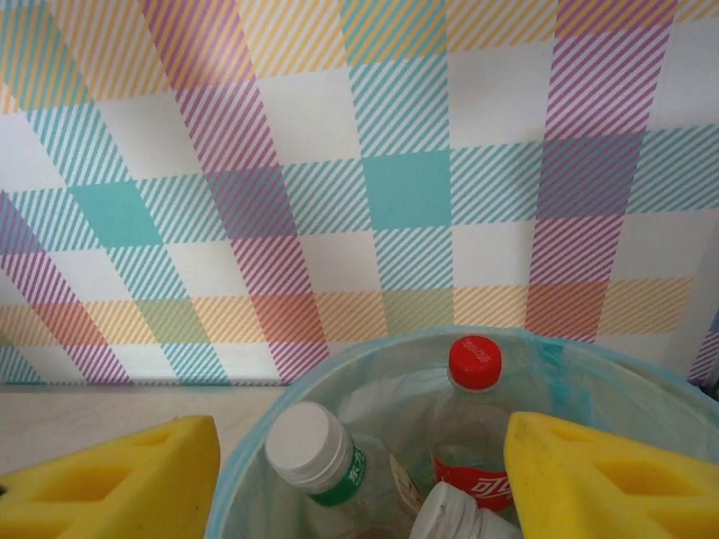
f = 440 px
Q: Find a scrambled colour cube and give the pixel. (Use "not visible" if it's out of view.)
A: not visible
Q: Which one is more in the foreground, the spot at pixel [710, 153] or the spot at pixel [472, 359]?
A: Going with the spot at pixel [472, 359].
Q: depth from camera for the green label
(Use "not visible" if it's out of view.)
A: Depth: 23.3 centimetres.
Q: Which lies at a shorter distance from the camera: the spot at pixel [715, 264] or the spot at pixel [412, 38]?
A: The spot at pixel [412, 38] sits closer.
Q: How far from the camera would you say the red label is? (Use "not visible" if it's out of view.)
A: Somewhere near 28.3 centimetres.
